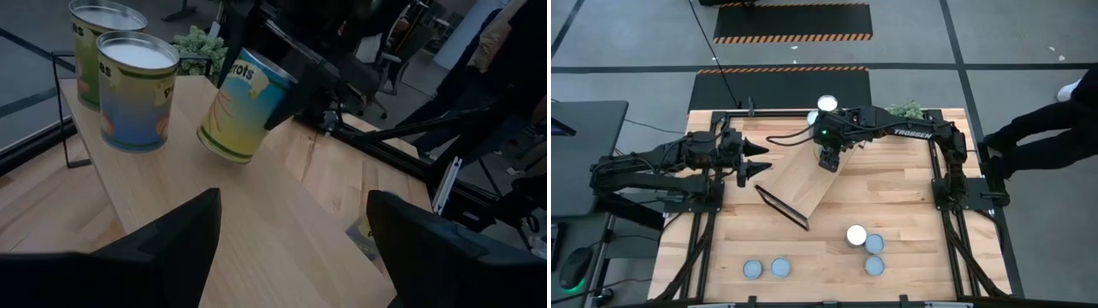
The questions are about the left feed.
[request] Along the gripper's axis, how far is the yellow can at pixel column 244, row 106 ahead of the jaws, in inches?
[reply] It's 7 in.
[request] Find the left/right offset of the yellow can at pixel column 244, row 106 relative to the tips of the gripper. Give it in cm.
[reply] 4 cm left or so.
